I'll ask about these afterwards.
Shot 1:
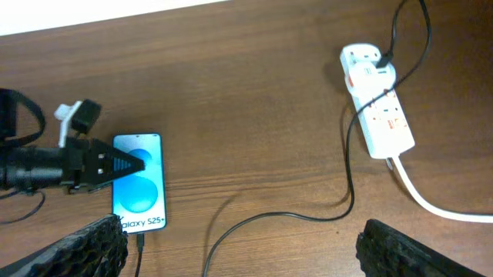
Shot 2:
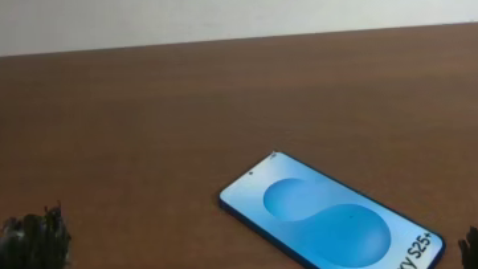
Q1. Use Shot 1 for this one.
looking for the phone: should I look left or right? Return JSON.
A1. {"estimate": "left"}

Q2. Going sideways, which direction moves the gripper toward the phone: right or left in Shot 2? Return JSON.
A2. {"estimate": "right"}

